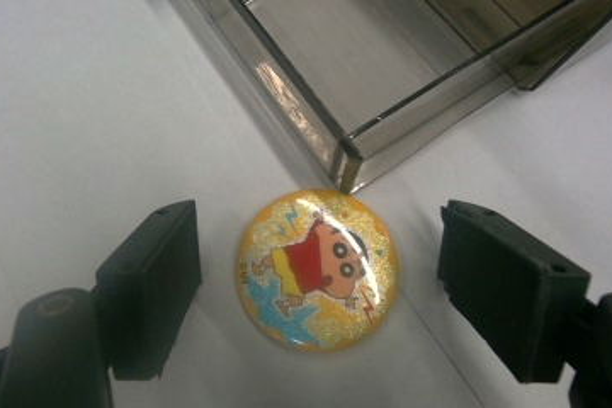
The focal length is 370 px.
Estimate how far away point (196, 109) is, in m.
0.120
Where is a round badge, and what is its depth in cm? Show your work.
Location: (318, 254)
Edges: (317, 191), (317, 351)
Apparent size = 351 - 191 = 160 px
True size: about 4.2 cm
Depth = focal length * true size / apparent size = 370 * 4.2 / 160 = 9.7 cm
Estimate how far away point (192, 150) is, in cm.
11.6
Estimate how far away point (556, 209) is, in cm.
10.9
